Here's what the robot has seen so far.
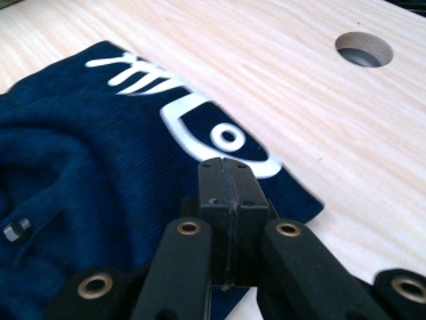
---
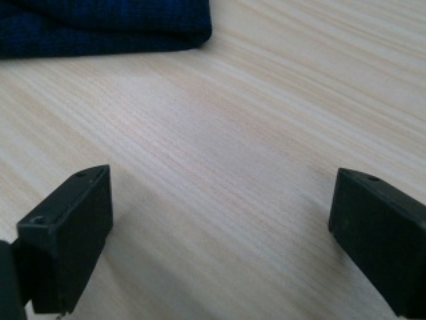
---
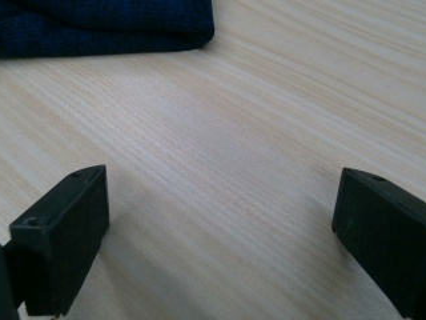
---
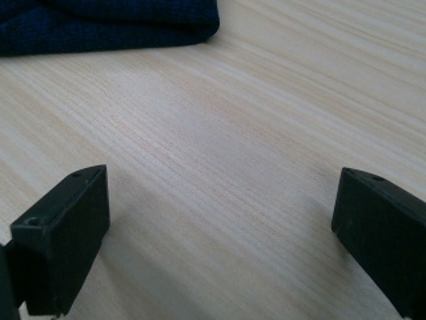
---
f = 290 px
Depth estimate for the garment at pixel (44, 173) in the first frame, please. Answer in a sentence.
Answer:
Measured from the camera, the garment at pixel (44, 173) in the first frame is 16.2 centimeters away.
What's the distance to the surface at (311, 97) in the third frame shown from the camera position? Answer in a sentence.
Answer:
The surface at (311, 97) in the third frame shown lies at roughly 13.8 centimeters from the camera.
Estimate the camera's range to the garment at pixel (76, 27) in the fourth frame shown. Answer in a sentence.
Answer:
The distance from the camera to the garment at pixel (76, 27) in the fourth frame shown is 13.7 centimeters.
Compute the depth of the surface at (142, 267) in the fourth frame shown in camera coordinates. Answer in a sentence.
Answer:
From where the picture was taken, the surface at (142, 267) in the fourth frame shown is about 9.8 centimeters away.
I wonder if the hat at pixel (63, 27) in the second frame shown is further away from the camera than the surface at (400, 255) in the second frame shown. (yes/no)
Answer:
Yes
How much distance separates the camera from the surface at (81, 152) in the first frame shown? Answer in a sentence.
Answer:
The surface at (81, 152) in the first frame shown sits 14.3 centimeters from the camera.
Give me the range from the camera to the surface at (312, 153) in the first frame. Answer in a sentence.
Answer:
From where the picture was taken, the surface at (312, 153) in the first frame is about 21.1 centimeters away.
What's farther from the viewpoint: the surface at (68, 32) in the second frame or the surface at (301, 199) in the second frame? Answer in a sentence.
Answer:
Between the surface at (68, 32) in the second frame and the surface at (301, 199) in the second frame, the object deeper in the scene is the surface at (68, 32) in the second frame.
